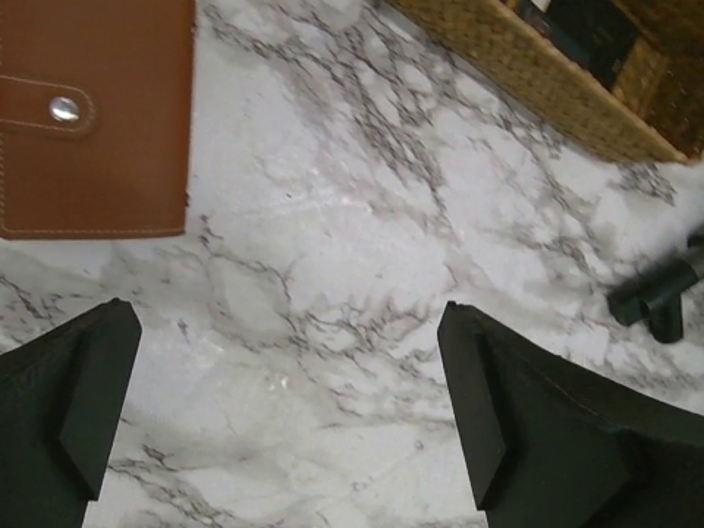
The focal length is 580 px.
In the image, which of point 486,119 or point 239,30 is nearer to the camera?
point 239,30

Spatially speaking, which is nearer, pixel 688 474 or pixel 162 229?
pixel 688 474

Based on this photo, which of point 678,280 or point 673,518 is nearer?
point 673,518

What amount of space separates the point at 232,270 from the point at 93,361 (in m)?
0.166

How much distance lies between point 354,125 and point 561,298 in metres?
0.196

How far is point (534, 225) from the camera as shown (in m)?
0.368

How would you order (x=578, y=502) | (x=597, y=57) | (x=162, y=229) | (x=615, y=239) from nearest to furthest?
(x=578, y=502), (x=162, y=229), (x=597, y=57), (x=615, y=239)

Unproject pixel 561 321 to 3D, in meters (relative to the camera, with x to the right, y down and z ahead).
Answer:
(0.141, 0.039, 0.401)

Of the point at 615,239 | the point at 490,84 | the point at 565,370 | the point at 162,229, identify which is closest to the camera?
the point at 565,370

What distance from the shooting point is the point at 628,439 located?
6.8 cm

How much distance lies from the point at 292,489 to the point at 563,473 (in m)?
0.276

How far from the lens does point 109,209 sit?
23.2cm

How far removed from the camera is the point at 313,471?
336 mm

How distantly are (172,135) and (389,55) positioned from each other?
12.3 cm

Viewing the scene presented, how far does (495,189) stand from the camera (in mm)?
347

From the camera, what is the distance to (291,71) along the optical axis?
0.272 metres

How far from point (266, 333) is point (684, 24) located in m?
0.297

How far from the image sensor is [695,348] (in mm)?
481

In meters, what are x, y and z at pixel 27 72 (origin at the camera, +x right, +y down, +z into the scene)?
(-0.123, -0.072, 0.206)

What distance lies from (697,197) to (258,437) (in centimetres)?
35.8

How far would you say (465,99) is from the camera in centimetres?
32.2

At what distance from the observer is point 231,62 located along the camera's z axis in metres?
0.258

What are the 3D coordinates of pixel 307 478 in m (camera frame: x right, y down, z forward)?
(-0.026, 0.124, 0.336)
